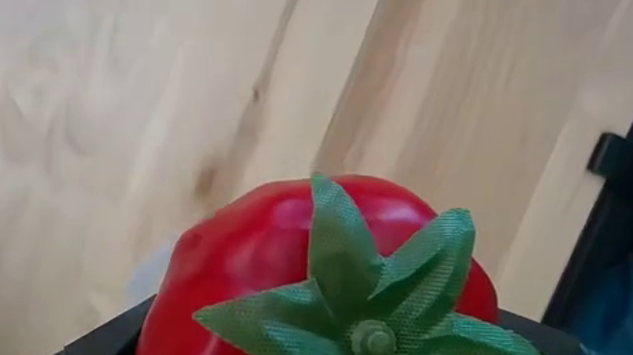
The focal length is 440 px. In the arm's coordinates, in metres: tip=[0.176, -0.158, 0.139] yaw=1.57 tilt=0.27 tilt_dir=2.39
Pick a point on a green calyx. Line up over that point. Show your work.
Green calyx: at (371, 342)
Going straight down, the gripper lands at: (300, 315)
Offset right in the picture ≈ -0.001 m
Offset up in the picture ≈ 0.011 m (as if seen from straight overhead; perspective puts the point's pixel below the landing spot)
Picture right, in the arm's axes = (cos(yaw), sin(yaw)) = (cos(1.57), sin(1.57)) = (0.001, 1.000)
Picture up, in the arm's axes = (-sin(yaw), cos(yaw)) = (-1.000, 0.001)
Move = offset right × picture right + offset up × picture up = -0.001 × (0.001, 1.000) + 0.011 × (-1.000, 0.001) = (-0.011, -0.001) m
Goal = tip + move = (0.176, -0.158) + (-0.011, -0.001) = (0.165, -0.159) m
Length of the move = √((-0.011)² + (-0.001)²) = 0.011 m
Lined up before the move (within 0.02 m)? 0.011 < 0.02, so yes
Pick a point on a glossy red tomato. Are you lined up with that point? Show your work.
Glossy red tomato: at (324, 331)
Going straight down, the gripper lands at: (300, 315)
Offset right in the picture ≈ -0.008 m (as if seen from straight overhead; perspective puts the point's pixel right of the landing spot)
Offset up in the picture ≈ 0.012 m (as if seen from straight overhead; perspective puts the point's pixel below the landing spot)
Picture right, in the arm's axes = (cos(yaw), sin(yaw)) = (cos(1.57), sin(1.57)) = (0.001, 1.000)
Picture up, in the arm's axes = (-sin(yaw), cos(yaw)) = (-1.000, 0.001)
Move = offset right × picture right + offset up × picture up = -0.008 × (0.001, 1.000) + 0.012 × (-1.000, 0.001) = (-0.012, -0.008) m
Goal = tip + move = (0.176, -0.158) + (-0.012, -0.008) = (0.164, -0.166) m
Length of the move = √((-0.012)² + (-0.008)²) = 0.014 m
Lined up (within 0.02 m)? 0.014 < 0.02, so yes
